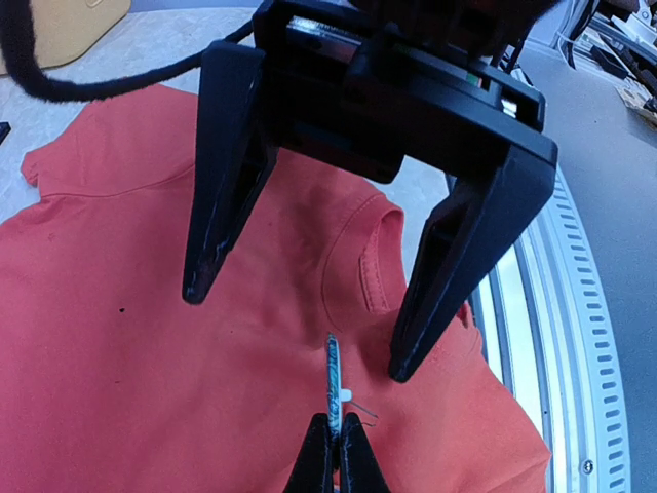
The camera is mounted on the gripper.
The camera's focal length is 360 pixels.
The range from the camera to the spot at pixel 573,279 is 24.5 centimeters.
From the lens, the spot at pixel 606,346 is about 21.8 centimeters away.
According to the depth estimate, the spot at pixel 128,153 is 25.5 centimeters from the camera.
